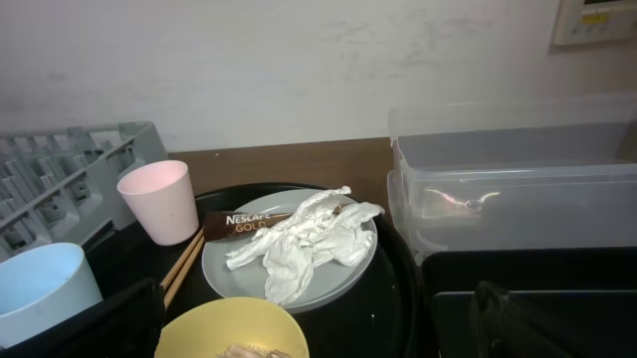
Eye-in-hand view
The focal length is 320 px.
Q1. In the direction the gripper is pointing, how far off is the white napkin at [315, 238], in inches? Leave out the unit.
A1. 8.0

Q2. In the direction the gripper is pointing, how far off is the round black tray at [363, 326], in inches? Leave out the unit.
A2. 4.7

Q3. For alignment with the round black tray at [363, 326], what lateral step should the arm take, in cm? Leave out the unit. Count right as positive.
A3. 3.9

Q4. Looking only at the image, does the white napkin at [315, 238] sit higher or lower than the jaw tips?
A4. Higher

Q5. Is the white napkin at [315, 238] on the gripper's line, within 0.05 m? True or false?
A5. False

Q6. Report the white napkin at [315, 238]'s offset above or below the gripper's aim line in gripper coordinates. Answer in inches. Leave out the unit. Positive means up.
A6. -4.8

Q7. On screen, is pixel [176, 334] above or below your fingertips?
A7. Below

